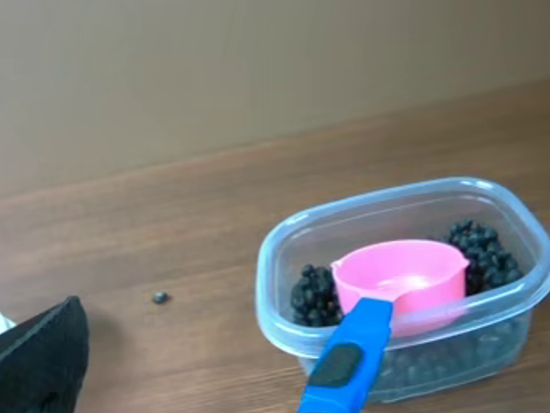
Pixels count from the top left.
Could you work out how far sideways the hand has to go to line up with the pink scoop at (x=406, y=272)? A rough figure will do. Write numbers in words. right by thirty-seven millimetres
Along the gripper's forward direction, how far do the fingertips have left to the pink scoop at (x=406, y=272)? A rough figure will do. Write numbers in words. one hundred eighty-two millimetres
